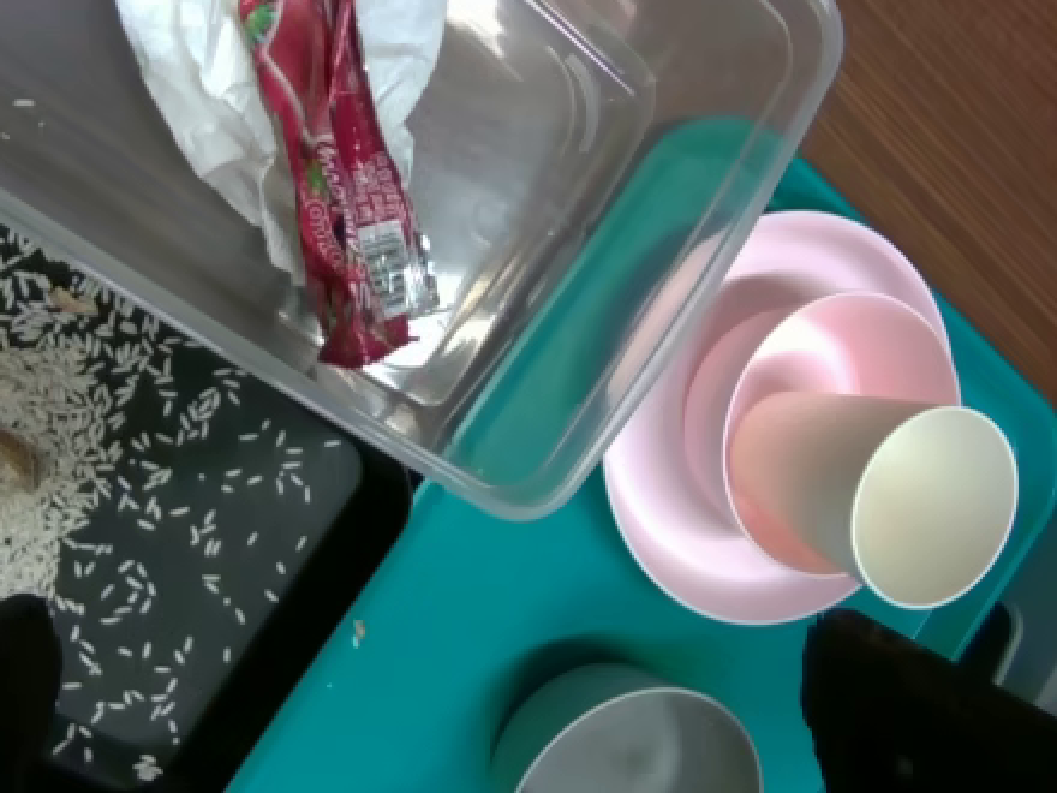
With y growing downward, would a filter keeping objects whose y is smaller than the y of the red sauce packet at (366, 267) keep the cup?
no
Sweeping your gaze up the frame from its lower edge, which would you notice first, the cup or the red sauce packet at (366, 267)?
the cup
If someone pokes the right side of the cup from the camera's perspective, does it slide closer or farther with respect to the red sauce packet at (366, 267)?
closer
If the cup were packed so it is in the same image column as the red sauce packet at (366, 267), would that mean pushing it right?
no
